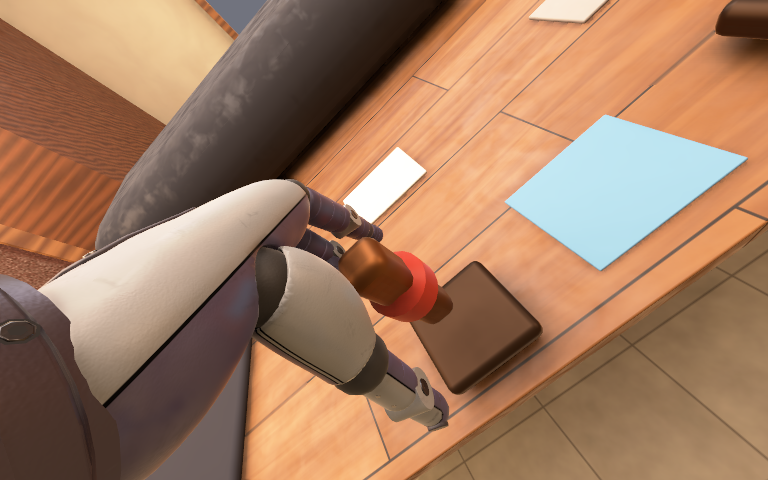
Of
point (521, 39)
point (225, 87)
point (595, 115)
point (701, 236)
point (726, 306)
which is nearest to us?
point (701, 236)

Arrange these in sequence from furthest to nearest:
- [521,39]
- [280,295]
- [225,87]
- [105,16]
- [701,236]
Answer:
[105,16] > [225,87] > [521,39] > [701,236] > [280,295]

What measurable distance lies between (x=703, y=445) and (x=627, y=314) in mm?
778

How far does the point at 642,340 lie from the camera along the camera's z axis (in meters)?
0.74

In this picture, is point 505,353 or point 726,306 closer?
point 505,353

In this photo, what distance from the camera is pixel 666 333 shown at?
721mm

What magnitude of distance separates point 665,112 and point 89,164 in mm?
2048

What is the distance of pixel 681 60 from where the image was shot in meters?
0.28

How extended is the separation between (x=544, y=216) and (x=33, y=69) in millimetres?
2609

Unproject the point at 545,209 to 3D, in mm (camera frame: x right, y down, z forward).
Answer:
(173, -33, 288)

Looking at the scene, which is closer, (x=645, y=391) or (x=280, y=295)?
(x=280, y=295)

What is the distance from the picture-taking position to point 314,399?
0.35 m

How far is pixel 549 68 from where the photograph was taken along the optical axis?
1.215ft

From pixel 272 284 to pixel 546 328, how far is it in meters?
0.26

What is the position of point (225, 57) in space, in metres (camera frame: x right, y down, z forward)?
(-0.399, -0.460, 0.678)

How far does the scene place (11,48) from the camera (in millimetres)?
1482

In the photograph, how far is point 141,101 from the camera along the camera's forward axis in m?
2.10

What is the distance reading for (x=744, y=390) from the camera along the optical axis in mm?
615

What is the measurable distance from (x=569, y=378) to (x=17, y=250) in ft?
6.04

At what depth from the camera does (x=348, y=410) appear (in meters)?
0.32

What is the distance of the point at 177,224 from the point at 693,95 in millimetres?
421

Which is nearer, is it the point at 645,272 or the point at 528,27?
the point at 645,272

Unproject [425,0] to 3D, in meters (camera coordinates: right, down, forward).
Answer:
(0.085, -0.492, 0.553)
